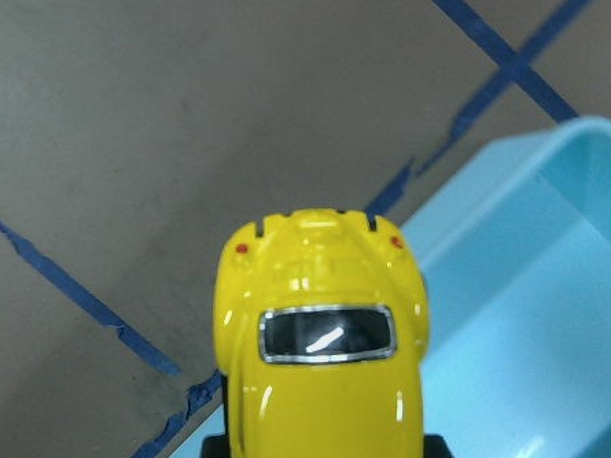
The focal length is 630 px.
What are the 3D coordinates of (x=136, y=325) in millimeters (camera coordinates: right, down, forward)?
(-93, 53, 344)

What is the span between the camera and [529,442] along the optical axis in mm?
352

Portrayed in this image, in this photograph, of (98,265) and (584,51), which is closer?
(584,51)

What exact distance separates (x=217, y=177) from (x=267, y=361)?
214 mm

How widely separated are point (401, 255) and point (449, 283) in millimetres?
205

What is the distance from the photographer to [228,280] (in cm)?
13.8

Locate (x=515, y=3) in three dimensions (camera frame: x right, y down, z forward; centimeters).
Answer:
(10.1, -10.9, 31.2)

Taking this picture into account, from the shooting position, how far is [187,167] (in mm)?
328

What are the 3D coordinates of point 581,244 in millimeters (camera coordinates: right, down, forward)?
(142, 8, 332)

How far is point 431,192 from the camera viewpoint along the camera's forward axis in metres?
0.33

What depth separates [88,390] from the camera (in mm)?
351

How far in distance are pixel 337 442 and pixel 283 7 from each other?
0.24 metres

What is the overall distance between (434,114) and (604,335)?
14.9 cm

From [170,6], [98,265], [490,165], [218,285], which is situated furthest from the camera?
[98,265]

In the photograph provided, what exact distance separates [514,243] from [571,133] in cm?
11.4

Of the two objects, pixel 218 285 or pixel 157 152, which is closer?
pixel 218 285

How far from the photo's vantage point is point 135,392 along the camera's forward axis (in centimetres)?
35.2

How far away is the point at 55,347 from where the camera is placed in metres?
0.35

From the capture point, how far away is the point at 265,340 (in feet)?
0.41

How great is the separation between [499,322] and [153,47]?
22.9cm

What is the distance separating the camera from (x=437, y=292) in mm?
337

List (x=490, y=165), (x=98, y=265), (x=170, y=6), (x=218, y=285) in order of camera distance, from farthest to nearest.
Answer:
(x=98, y=265), (x=170, y=6), (x=490, y=165), (x=218, y=285)

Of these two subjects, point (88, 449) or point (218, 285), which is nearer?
point (218, 285)
